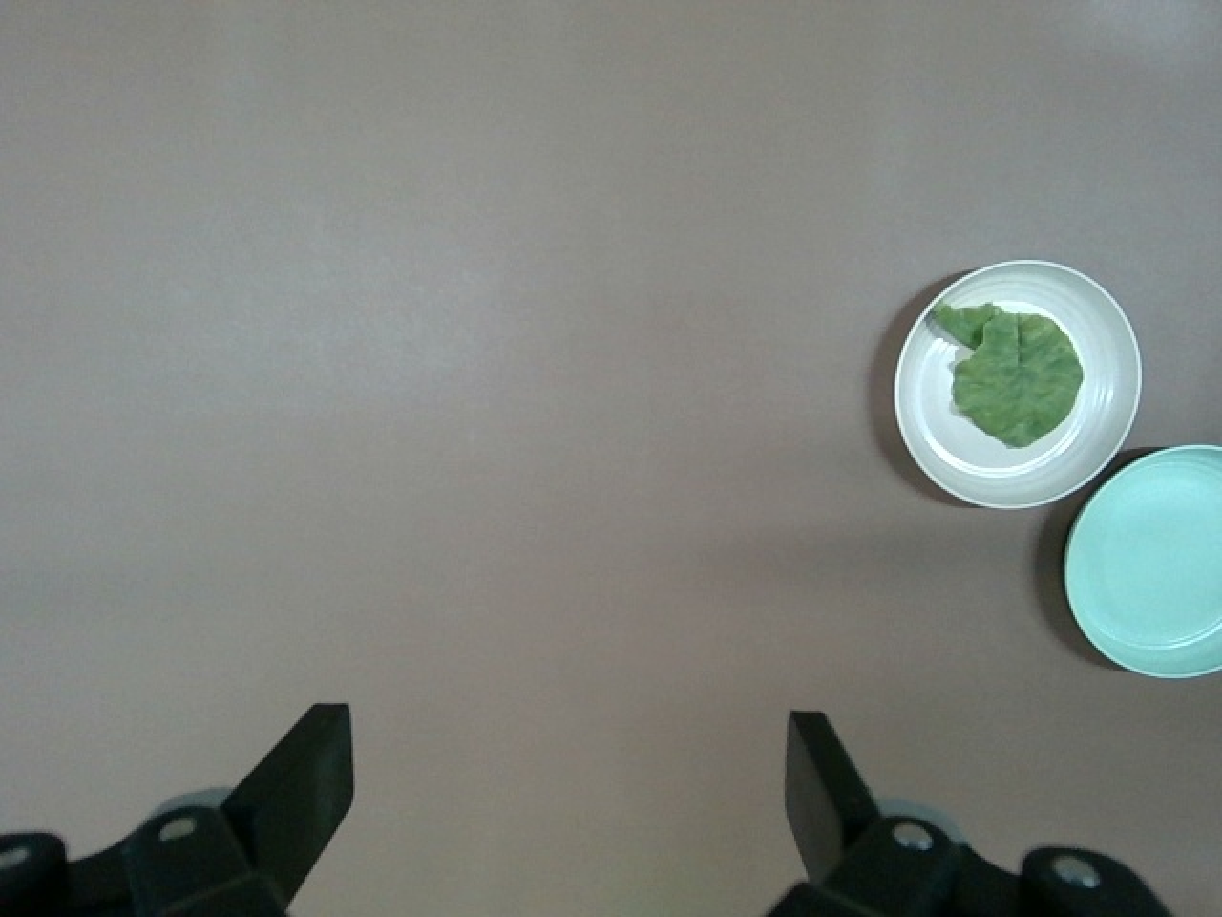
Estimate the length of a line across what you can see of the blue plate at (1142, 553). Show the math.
Real size ≈ 18.4 cm
Edges: (1142, 459), (1142, 673)
Size in the image = 673 − 459 = 214 px
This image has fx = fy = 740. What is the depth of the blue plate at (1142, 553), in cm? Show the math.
Depth = focal length × real size ÷ size in the image = 740 × 18.4 ÷ 214 = 63.6 cm
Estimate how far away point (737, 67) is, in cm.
57.7
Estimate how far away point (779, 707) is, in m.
0.647
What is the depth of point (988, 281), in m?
0.587
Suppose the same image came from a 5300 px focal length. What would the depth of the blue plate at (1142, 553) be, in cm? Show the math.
Depth = focal length × real size ÷ size in the image = 5300 × 18.4 ÷ 214 = 455.7 cm
